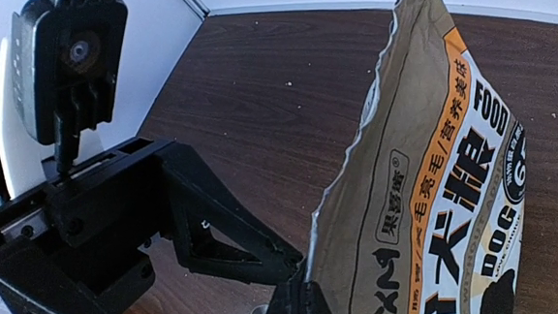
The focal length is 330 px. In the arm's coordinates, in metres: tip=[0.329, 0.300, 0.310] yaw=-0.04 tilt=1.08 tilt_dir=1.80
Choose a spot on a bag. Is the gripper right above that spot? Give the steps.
Bag: at (418, 218)
Where the gripper would land: (415, 302)
Error right in the image ≈ 0.036 m
Error up in the image ≈ 0.031 m
Image right, in the arm's axes = (cos(yaw), sin(yaw)) = (cos(-0.04), sin(-0.04)) = (0.999, -0.040)
Image up, in the arm's axes = (-sin(yaw), cos(yaw)) = (0.040, 0.999)
Move = error right * image right + error up * image up = 0.036 * (0.999, -0.040) + 0.031 * (0.040, 0.999) = (0.037, 0.030) m
Target = tip + move = (0.329, 0.300) + (0.037, 0.030) = (0.366, 0.330) m
Distance to move = sqrt(0.037^2 + 0.030^2) = 0.048 m
Lined up (within 0.02 m)? 0.048 >= 0.02, so no
